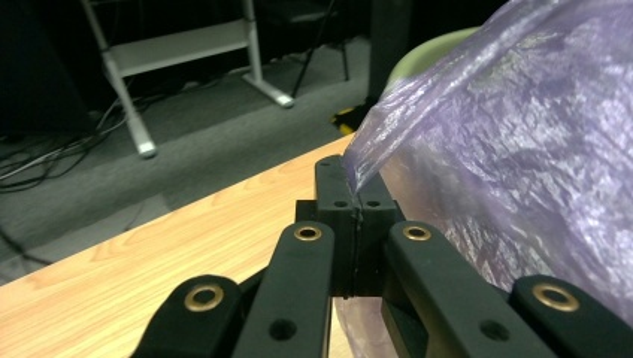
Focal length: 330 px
depth order the spot at pixel [366, 82] vs the spot at pixel [197, 161] - farther: the spot at pixel [366, 82]
lens-to-spot at pixel [191, 142] distance: 1.57 m
farther from viewpoint the spot at pixel [44, 48] vs the spot at pixel [178, 75]: the spot at pixel [178, 75]
the spot at pixel [120, 200] camera distance: 1.27 m
the spot at pixel [287, 123] camera range: 1.71 m
